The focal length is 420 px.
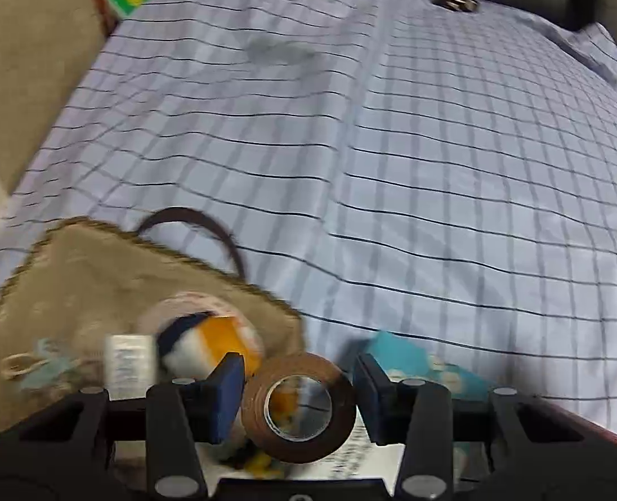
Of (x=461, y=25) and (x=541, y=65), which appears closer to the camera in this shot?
(x=541, y=65)

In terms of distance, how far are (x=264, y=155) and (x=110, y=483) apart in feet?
1.21

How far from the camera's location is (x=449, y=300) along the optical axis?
14.06 inches

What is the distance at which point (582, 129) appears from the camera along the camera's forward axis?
19.12 inches

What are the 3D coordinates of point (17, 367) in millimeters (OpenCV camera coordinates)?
(-183, 72, 210)

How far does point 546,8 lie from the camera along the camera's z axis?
85.0 cm

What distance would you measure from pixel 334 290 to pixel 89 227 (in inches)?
8.01

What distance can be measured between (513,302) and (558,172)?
195 mm

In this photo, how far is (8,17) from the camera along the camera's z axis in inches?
14.96

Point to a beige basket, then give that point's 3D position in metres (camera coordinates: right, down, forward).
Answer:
[68, 264], at (-0.161, 0.008, 0.250)

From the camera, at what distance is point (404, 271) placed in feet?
1.20

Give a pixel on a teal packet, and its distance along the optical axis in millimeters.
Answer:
(411, 362), 283 millimeters

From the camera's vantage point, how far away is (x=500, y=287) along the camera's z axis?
1.176 feet

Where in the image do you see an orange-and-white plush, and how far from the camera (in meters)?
(208,342), 0.212 meters

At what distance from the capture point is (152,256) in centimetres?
25.4

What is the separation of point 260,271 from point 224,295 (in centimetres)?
7.7

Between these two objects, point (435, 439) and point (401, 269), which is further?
point (401, 269)

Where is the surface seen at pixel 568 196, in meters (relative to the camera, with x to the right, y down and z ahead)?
(0.295, -0.063, 0.410)

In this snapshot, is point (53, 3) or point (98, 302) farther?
point (53, 3)

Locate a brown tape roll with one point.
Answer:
[298,407]

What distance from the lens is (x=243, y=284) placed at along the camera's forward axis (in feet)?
0.86
